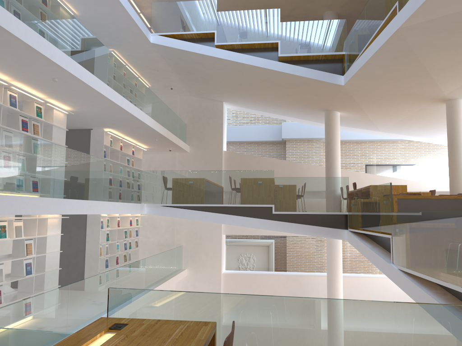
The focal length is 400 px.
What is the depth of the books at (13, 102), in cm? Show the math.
Endpoints: (13, 94), (13, 107)
Actual size ≈ 20.7 cm
Apparent size = 107 - 94 = 13 px
Distance = focal length * actual size / apparent size = 400 * 20.7 / 13 = 636.9 cm
